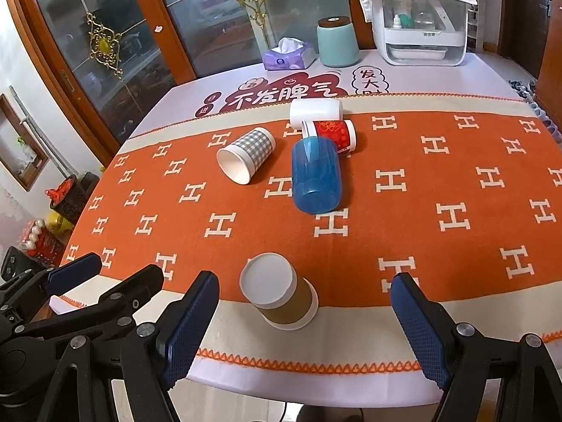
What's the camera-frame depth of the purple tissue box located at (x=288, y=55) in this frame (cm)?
Somewhere near 69.6 cm.
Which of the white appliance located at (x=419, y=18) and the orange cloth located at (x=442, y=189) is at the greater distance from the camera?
The white appliance, I'd say.
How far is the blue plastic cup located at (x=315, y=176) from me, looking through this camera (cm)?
35.2 cm from the camera.
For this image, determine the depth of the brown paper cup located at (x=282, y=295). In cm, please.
The brown paper cup located at (x=282, y=295) sits about 23.1 cm away.
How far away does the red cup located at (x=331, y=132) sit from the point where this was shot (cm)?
Somewhere near 40.4 cm.
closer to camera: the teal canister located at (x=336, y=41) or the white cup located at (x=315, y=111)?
Closer: the white cup
